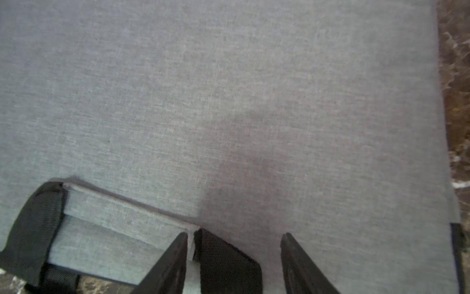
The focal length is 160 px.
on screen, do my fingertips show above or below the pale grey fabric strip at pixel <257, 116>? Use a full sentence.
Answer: The fingertips appear below the pale grey fabric strip at pixel <257, 116> in the picture.
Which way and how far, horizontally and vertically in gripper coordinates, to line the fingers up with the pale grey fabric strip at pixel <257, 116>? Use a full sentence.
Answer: The alignment correction needed for the pale grey fabric strip at pixel <257, 116> in the gripper frame is 1.6 centimetres to the right and 5.4 centimetres up.
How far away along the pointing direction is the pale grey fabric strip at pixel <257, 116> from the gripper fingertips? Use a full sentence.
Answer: The remaining forward travel before the fingers are even with the pale grey fabric strip at pixel <257, 116> is 5.2 centimetres.
